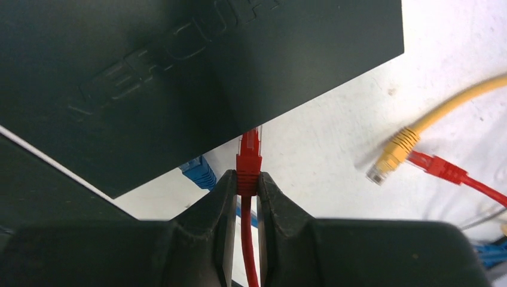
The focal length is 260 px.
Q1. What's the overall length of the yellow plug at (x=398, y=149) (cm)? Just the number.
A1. 4.4

